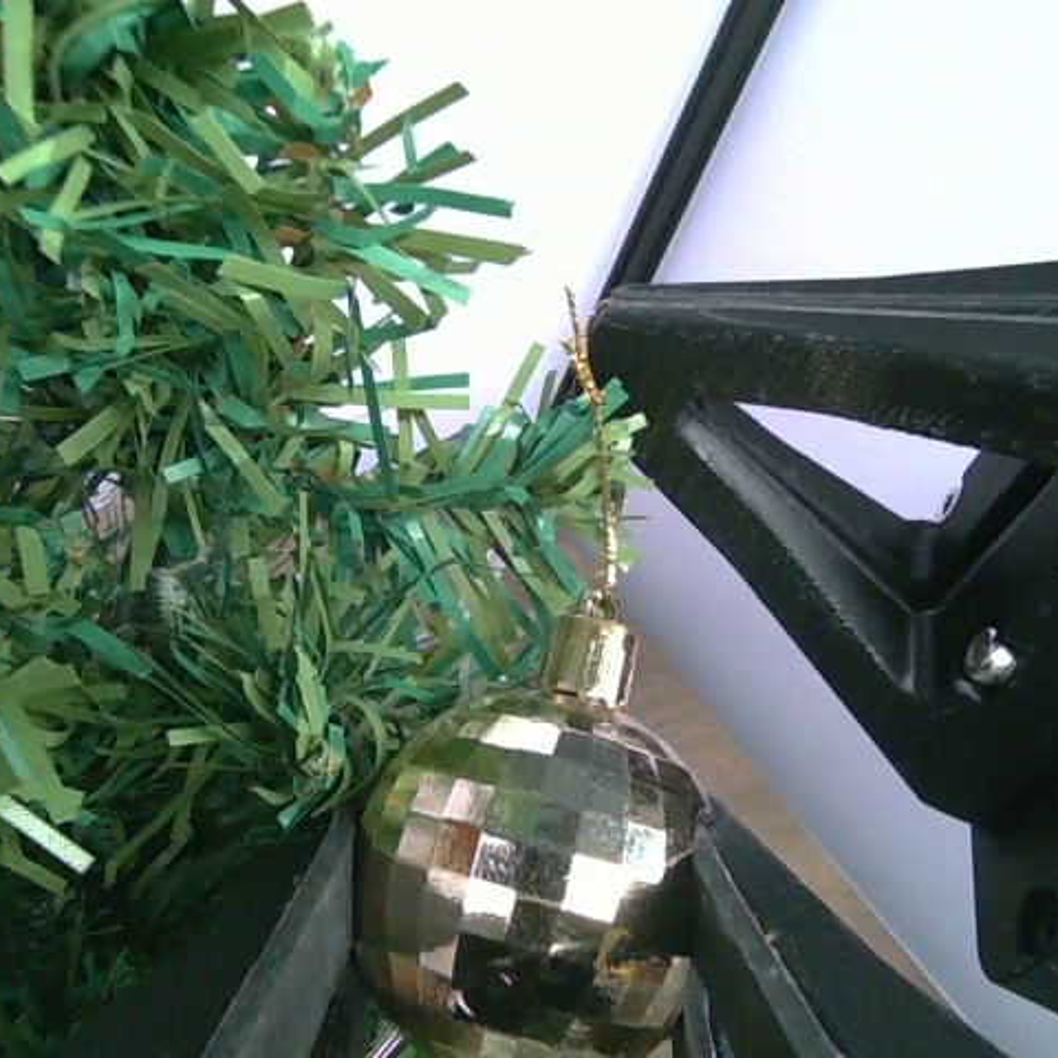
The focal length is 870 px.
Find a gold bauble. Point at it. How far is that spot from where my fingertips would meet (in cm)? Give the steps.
Where the fingertips would meet: at (519, 851), depth ≈ 9.5 cm
Gold bauble: at (527, 902), depth ≈ 7.4 cm
Ahead = object depth - fingertip depth = 7.4 - 9.5 = -2.1 cm
Right of the fingertips ≈ 0.1 cm
Down from the fingertips ≈ -0.3 cm
Distance = √(ahead² + right² + down²) = √((-2.1)² + 0.1² + (-0.3)²) = 2.1 cm
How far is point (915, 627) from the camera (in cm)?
11.8
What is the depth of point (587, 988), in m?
0.073
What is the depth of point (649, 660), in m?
0.746
